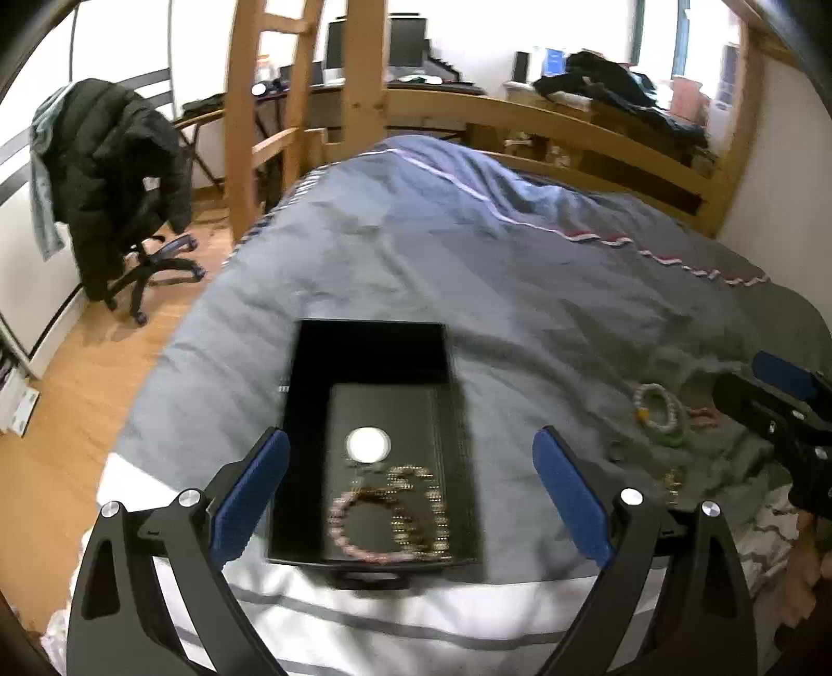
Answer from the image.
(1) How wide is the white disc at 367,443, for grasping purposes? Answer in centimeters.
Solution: 3.6 centimeters
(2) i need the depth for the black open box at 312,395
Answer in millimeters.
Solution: 257 millimeters
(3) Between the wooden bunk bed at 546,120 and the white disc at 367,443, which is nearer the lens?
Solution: the white disc
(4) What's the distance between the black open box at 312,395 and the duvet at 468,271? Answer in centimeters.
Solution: 21.7 centimeters
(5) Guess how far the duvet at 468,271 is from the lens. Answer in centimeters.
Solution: 35.5 centimeters
